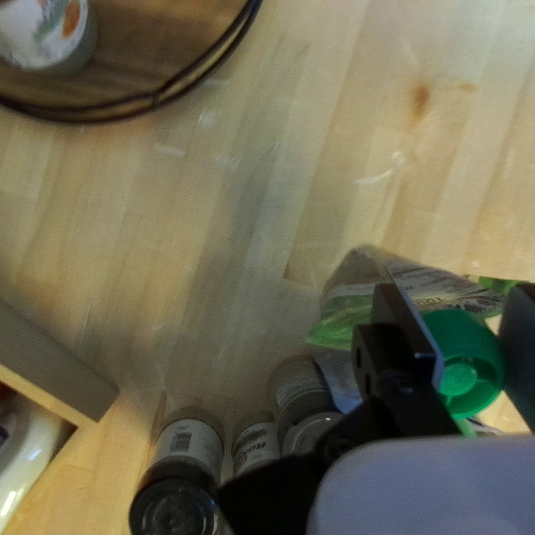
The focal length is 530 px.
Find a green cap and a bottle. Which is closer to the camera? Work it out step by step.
Green cap: at (472, 381), depth: about 16.0 cm
Bottle: at (174, 502), depth: about 25.7 cm
Comparison: 16.0 < 25.7
Answer: green cap
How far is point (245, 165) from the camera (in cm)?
34.6
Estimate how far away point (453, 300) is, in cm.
19.8
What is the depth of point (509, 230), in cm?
35.4
